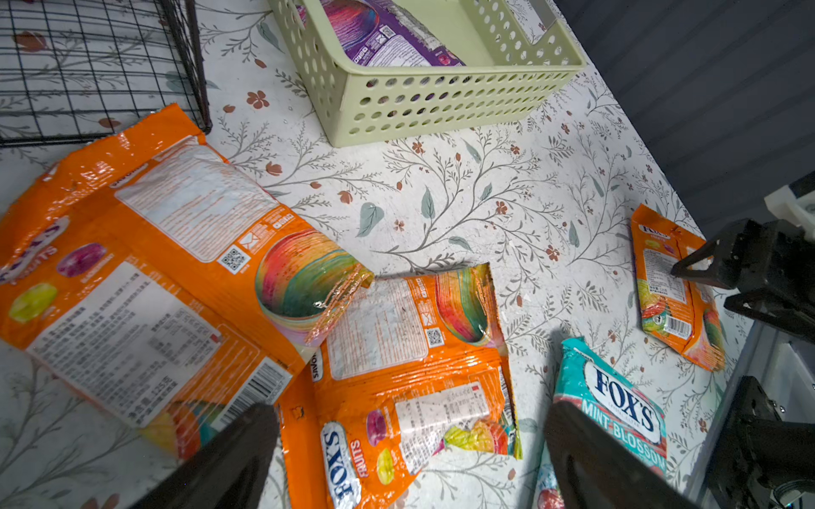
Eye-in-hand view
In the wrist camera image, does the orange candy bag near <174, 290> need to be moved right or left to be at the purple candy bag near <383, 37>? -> Right.
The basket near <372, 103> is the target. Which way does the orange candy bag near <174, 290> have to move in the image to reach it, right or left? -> Right.
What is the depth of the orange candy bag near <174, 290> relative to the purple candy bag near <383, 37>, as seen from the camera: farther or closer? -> Closer.
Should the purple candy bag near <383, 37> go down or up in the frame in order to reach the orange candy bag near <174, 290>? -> Down.
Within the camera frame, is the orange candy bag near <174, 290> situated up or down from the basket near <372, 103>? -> Down.
